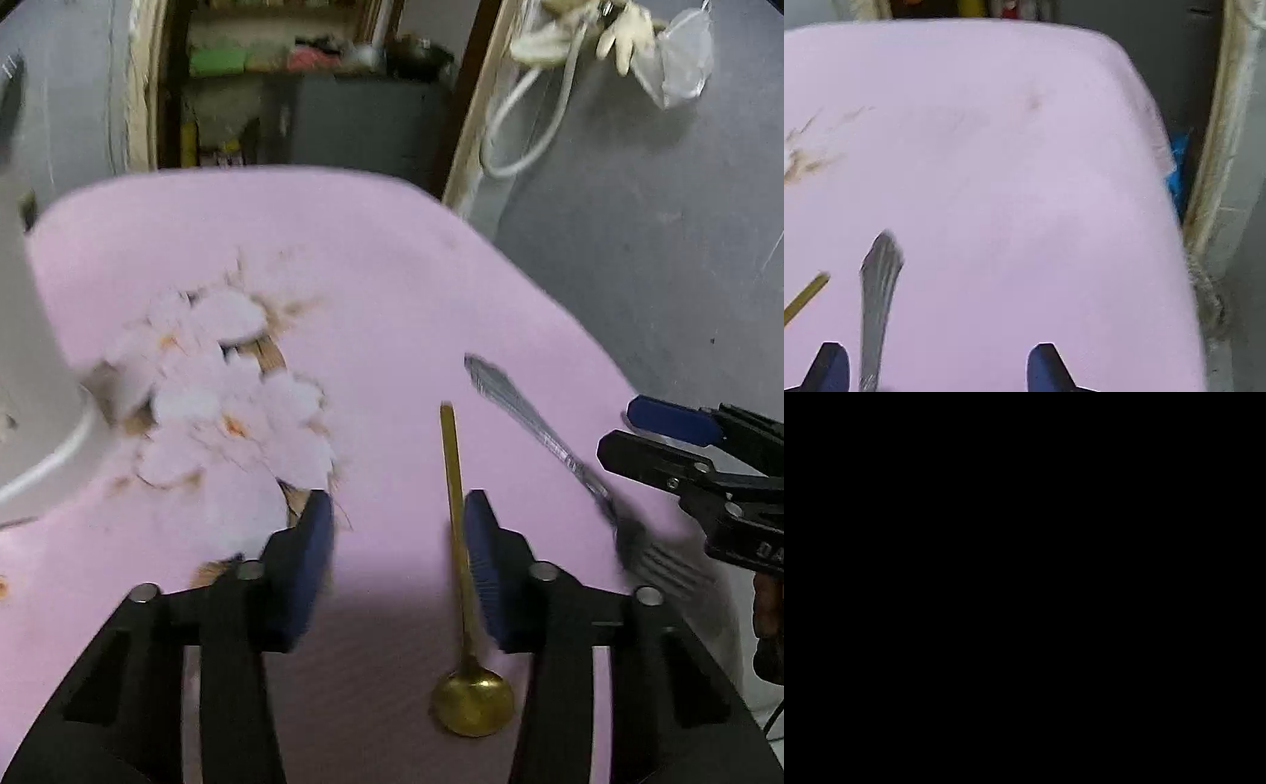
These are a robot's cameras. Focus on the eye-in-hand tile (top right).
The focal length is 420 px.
Q1. Please estimate how far pixel x=1185, y=160 lies from pixel x=820, y=263. (in inches)
A1. 42.2in

Q2. camera to pixel x=852, y=110 distance pls
(in inches)
A2. 12.0in

Q3. Which is more close to camera, pixel x=874, y=389 or pixel x=1185, y=160?
A3. Pixel x=874, y=389

Q4. Which lies at the greater depth: pixel x=1164, y=359 or pixel x=820, y=263?
A4. Pixel x=820, y=263

